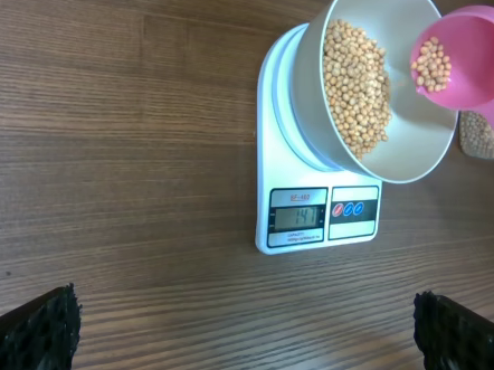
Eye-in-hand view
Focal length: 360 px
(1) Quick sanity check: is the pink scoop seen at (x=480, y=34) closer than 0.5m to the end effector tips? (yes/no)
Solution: yes
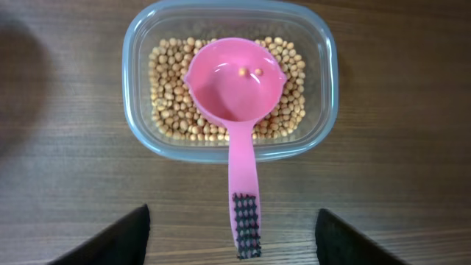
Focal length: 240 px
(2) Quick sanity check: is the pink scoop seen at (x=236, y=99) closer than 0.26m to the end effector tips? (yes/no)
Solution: yes
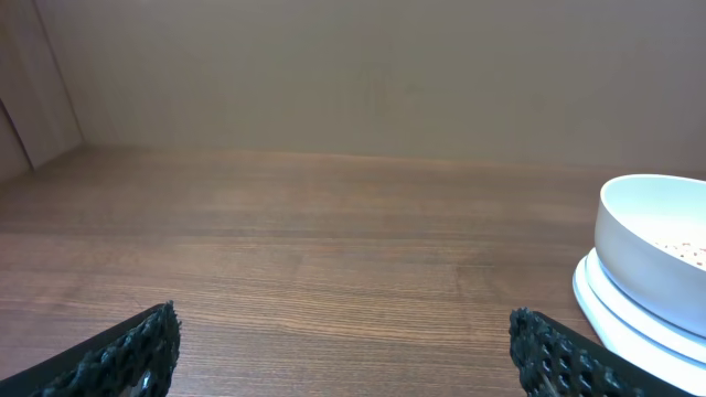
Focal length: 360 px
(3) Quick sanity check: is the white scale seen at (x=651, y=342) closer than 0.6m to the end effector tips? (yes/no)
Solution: yes
